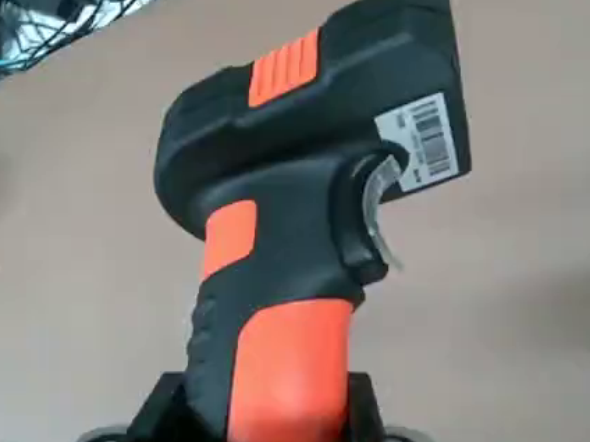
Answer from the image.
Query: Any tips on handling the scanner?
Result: Grip the handle, avoid pressing the trigger
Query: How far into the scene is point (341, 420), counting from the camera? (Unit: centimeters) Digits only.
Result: 12.2
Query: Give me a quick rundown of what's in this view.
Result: A black and orange pistol-style device with a trigger and a white barcode label is in front of the camera, with its handle down between the gripper's jaws. The background is a plain tan surface. Some cables are bunched in the top left corner.
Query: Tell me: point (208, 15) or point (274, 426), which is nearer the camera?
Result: point (274, 426)
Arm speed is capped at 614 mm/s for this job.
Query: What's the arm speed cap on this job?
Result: 614 mm/s
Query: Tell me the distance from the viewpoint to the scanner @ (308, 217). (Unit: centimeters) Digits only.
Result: 13.6
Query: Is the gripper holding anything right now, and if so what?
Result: Yes, the handheld scanner by its handle
